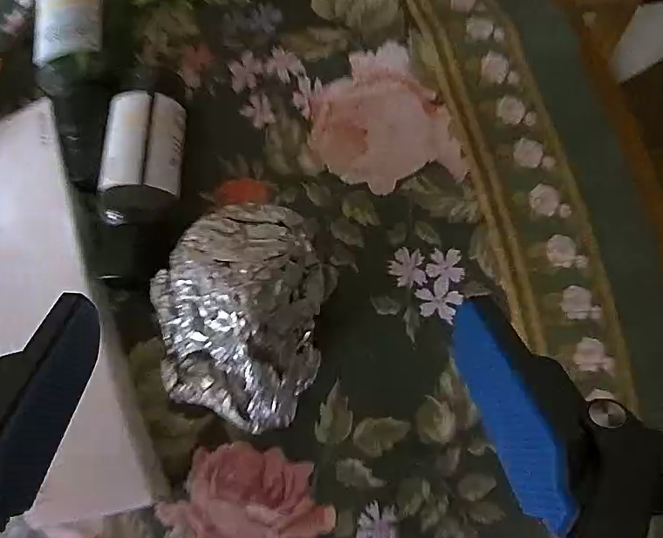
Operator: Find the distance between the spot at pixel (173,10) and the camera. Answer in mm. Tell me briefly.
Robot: I'd say 203 mm.
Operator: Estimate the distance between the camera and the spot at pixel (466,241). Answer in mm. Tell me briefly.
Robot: 175 mm.
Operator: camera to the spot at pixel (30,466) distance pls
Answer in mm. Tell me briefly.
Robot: Looks like 75 mm.
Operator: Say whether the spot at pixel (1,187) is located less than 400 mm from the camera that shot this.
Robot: yes
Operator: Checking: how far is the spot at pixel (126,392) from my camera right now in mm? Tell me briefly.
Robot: That's 162 mm.
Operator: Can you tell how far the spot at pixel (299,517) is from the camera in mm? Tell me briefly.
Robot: It's 160 mm away.
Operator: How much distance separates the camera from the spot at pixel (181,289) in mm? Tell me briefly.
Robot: I'd say 146 mm.
